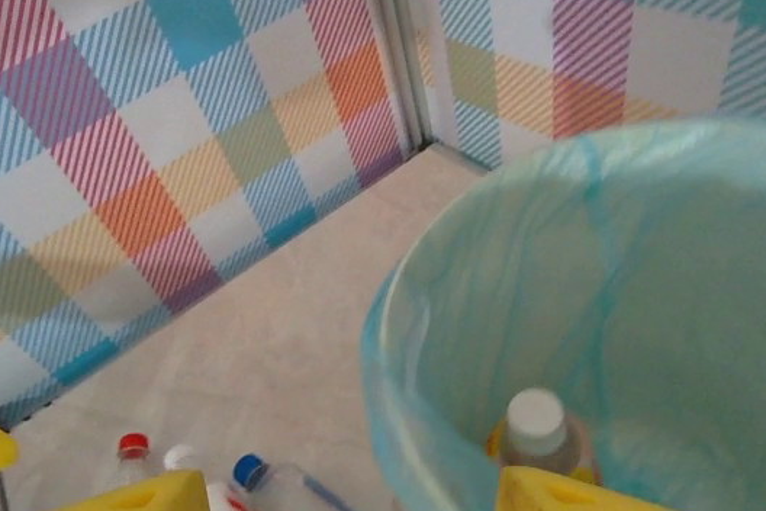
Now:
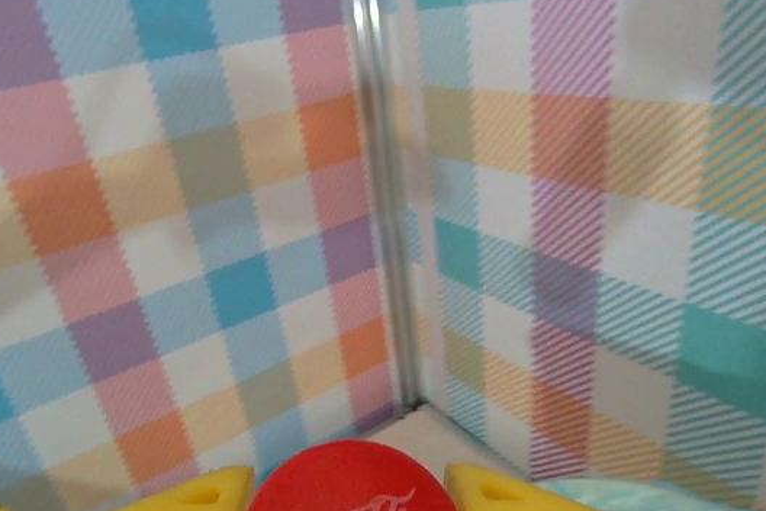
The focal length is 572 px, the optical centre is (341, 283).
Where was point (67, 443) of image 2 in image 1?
[40, 218]
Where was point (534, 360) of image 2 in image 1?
[556, 51]
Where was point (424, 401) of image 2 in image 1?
[432, 140]
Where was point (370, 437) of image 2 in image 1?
[376, 185]
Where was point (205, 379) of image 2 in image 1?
[177, 133]
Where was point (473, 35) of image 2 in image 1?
out of view
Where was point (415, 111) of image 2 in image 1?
out of view
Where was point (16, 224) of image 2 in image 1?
out of view
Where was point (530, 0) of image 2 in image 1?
out of view
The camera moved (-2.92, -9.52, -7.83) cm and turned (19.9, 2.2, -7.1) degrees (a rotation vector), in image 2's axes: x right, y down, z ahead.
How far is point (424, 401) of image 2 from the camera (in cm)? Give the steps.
In image 1: (432, 140)
Lens distortion: small
With the camera's turn undone = (432, 140) rotated by (-19.9, -2.2, 7.1) degrees = (412, 352)
Disparity in y = 352 − 401 = -49 px
Pixels from centre = 352 − 283 = 69 px
Depth = (focal length × move down − pixels from centre × move ahead) / disparity = (572 × (-9.52) − 69 × (-7.83)) / (-49) = (-5445.44 − (-540.27)) / (-49) = -4905.17 / (-49) = 100.1 cm
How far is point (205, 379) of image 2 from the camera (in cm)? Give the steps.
In image 1: (177, 133)
Lens distortion: small
With the camera's turn undone = (177, 133) rotated by (-19.9, -2.2, 7.1) degrees = (166, 314)
Disparity in y = 314 − 379 = -65 px
Pixels from centre = 314 − 283 = 31 px
Depth = (focal length × move down − pixels from centre × move ahead) / disparity = (572 × (-9.52) − 31 × (-7.83)) / (-65) = (-5445.44 − (-242.73)) / (-65) = -5202.71 / (-65) = 80.0 cm
